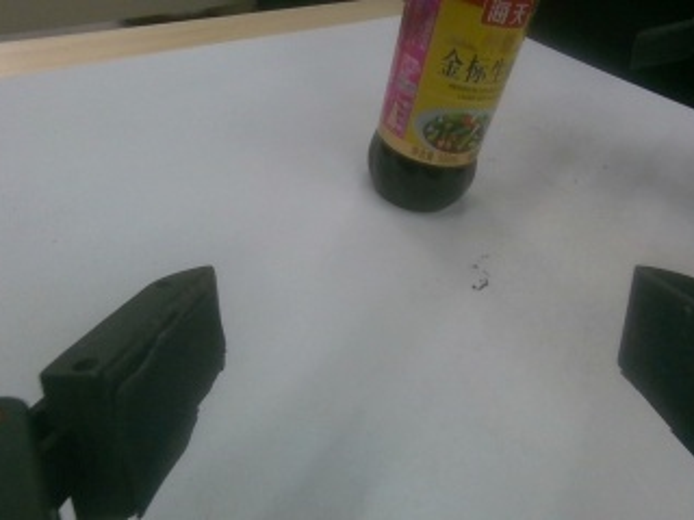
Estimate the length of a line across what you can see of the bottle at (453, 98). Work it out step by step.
Physical size ≈ 5.7 cm
Opposite edges: (389, 74), (492, 113)
Apparent size = √((492 - 389)² + (113 - 74)²) = 110 px
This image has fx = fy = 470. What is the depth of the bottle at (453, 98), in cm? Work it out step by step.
Distance = focal length × physical size / apparent size = 470 × 5.7 / 110 = 24.4 cm
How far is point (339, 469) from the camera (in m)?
0.17
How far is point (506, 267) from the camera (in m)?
0.27
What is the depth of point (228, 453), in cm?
16.4
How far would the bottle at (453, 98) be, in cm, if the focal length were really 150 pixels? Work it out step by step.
Distance = focal length × physical size / apparent size = 150 × 5.7 / 110 = 7.8 cm
